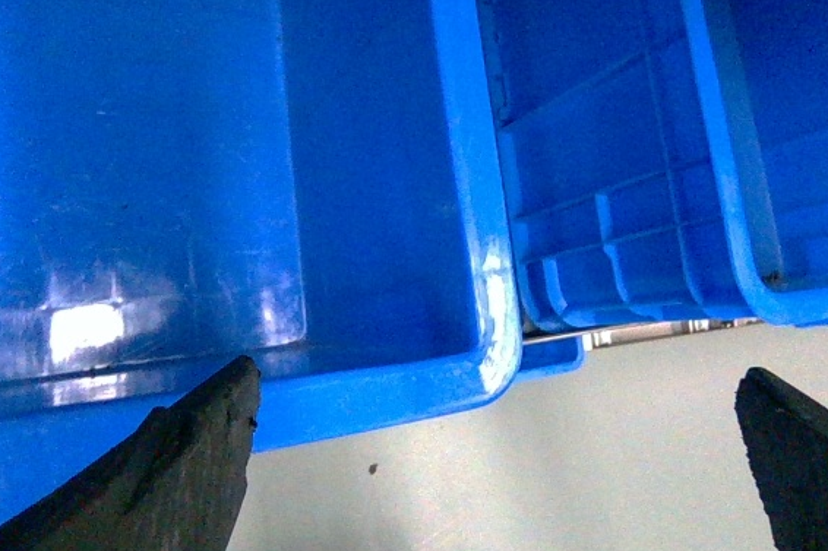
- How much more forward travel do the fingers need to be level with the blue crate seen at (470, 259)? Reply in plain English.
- Close to 0.077 m.
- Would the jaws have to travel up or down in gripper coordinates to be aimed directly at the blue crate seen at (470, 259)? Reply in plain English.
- Shift down.
